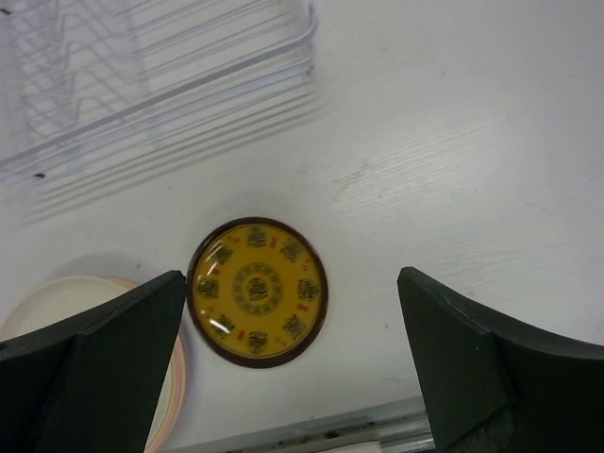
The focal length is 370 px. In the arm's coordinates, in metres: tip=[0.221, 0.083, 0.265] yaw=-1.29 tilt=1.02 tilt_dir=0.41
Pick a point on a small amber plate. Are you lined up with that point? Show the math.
Small amber plate: pixel (257, 280)
Where the gripper would land, going straight down: (348, 278)
Offset right in the picture ≈ -0.093 m
Offset up in the picture ≈ 0.000 m
Picture right, in the arm's axes = (cos(yaw), sin(yaw)) = (cos(-1.29), sin(-1.29)) = (0.277, -0.961)
Picture up, in the arm's axes = (-sin(yaw), cos(yaw)) = (0.961, 0.277)
Move = offset right × picture right + offset up × picture up = -0.093 × (0.277, -0.961) + 0.000 × (0.961, 0.277) = (-0.026, 0.089) m
Target = tip + move = (0.221, 0.083) + (-0.026, 0.089) = (0.195, 0.172) m
Length of the move = √((-0.026)² + 0.089²) = 0.093 m
Lined up (within 0.02 m)? 0.093 ≥ 0.02, so no
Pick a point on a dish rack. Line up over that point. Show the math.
Dish rack: pixel (108, 80)
Where the gripper would land, going straight down: (348, 278)
Offset right in the picture ≈ -0.289 m
Offset up in the picture ≈ 0.249 m
Picture right, in the arm's axes = (cos(yaw), sin(yaw)) = (cos(-1.29), sin(-1.29)) = (0.277, -0.961)
Picture up, in the arm's axes = (-sin(yaw), cos(yaw)) = (0.961, 0.277)
Move = offset right × picture right + offset up × picture up = -0.289 × (0.277, -0.961) + 0.249 × (0.961, 0.277) = (0.159, 0.347) m
Target = tip + move = (0.221, 0.083) + (0.159, 0.347) = (0.380, 0.430) m
Length of the move = √(0.159² + 0.347²) = 0.382 m
Lined up already (within 0.02 m)? 0.382 ≥ 0.02, so no
